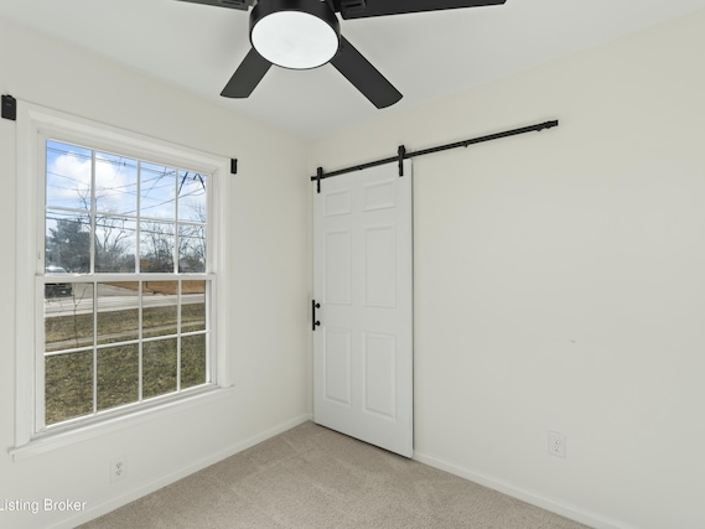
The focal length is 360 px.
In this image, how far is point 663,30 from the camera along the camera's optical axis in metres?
1.83

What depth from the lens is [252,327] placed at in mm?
2862

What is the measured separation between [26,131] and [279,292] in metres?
1.91

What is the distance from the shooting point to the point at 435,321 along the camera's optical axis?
2.58 meters

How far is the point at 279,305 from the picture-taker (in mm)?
3103

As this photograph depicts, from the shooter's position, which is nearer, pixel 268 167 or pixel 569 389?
pixel 569 389

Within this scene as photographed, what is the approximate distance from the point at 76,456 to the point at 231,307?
1.21m

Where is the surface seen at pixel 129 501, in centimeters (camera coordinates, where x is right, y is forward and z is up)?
(-133, 210, -141)

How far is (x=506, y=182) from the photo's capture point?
2.29m

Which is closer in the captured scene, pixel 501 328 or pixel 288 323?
pixel 501 328

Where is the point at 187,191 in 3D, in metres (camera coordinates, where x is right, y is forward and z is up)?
(-1.20, 2.58, 0.53)

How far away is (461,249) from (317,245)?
1.34 m

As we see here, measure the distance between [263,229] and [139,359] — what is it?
130 centimetres

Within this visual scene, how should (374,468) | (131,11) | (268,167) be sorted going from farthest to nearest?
1. (268,167)
2. (374,468)
3. (131,11)

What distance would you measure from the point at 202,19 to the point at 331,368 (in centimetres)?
262

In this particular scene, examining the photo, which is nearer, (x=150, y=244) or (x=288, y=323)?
(x=150, y=244)

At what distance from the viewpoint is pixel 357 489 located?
2279 mm

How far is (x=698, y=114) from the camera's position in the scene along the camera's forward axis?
1759 millimetres

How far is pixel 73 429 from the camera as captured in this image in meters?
1.94

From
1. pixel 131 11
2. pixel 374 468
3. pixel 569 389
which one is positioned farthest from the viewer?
pixel 374 468

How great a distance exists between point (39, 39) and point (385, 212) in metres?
2.26

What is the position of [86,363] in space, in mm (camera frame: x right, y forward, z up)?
(-1555, 2048, -577)

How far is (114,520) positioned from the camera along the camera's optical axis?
1.94 m
